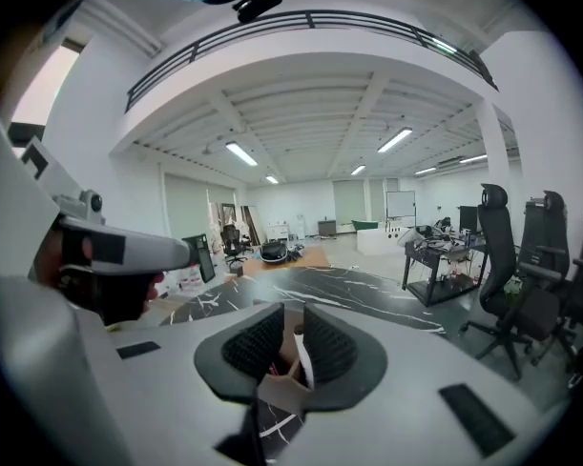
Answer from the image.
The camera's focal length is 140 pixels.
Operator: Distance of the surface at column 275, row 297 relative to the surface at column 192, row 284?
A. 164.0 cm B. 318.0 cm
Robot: B
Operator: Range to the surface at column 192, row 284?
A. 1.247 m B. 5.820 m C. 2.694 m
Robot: C
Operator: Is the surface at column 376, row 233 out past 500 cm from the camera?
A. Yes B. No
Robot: B
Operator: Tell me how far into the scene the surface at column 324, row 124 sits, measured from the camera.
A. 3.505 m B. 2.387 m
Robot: B
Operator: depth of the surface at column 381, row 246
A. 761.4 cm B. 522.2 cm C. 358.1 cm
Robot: C
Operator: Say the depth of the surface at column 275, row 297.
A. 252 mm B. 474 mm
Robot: B
